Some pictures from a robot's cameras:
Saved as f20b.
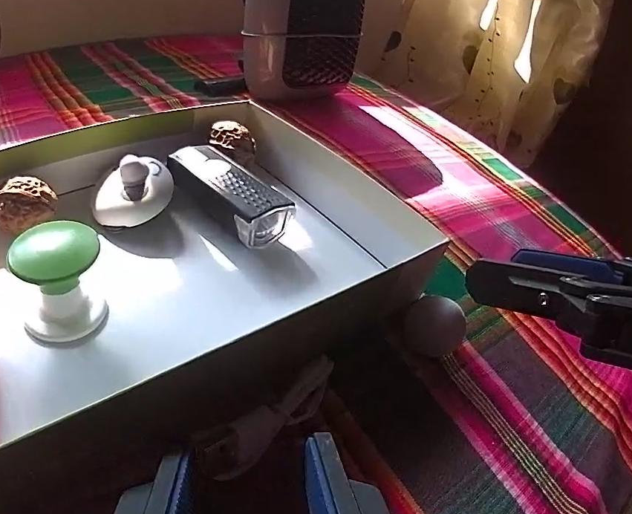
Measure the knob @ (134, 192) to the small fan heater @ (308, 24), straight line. It comes to 22.4 cm.
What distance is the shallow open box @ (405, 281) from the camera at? It's roughly 18.1 cm from the lens.
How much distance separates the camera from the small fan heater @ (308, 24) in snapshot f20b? Looks like 33.0 cm.
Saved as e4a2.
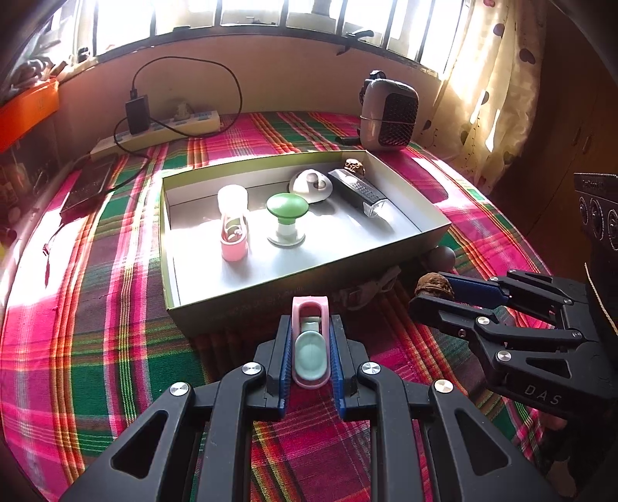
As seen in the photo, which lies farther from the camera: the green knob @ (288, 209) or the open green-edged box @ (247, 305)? I'd go with the green knob.
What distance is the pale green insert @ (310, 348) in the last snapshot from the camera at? Close to 10.5 cm.
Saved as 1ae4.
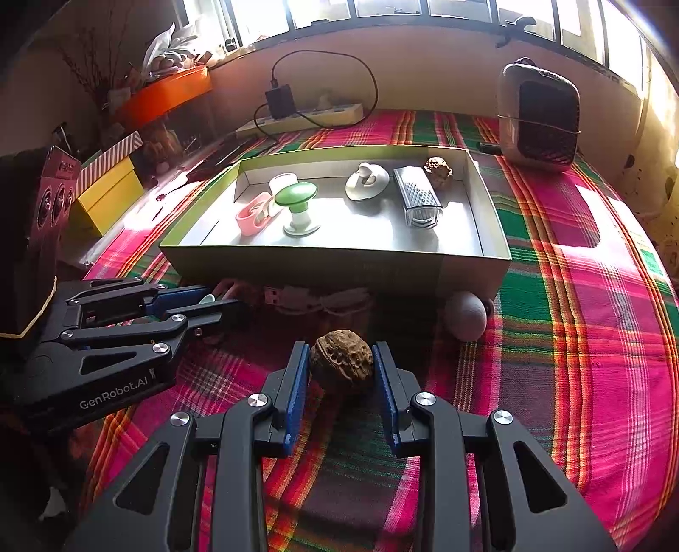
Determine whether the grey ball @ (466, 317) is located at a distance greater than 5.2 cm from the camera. Yes
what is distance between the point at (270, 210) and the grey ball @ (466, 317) 17.8 cm
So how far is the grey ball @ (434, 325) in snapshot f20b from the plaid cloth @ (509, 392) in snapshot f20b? roughly 5.1 cm
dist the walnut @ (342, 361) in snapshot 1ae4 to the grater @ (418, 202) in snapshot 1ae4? roughly 12.3 cm
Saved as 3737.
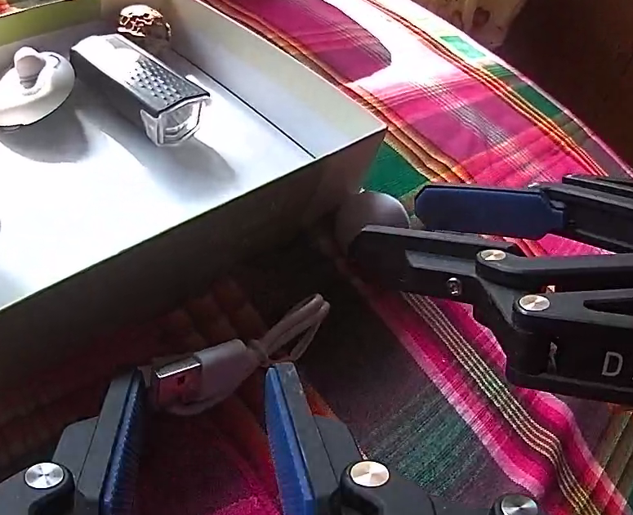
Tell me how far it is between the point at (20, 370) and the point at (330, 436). About 7.9 cm.
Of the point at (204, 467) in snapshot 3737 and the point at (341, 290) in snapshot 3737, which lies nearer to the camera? The point at (204, 467) in snapshot 3737 is closer.
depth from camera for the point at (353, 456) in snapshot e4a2 I'd estimate 10.0 cm.
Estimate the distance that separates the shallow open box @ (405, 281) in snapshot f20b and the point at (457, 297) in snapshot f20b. It comes to 5.7 cm.
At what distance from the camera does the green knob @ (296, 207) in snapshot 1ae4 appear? 18.9 cm, roughly.
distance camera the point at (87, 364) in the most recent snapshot 12.7 cm.
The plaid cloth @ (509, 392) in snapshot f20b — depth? I'd estimate 18.4 cm.
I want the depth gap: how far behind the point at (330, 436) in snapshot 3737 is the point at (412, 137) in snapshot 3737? 15.9 cm.
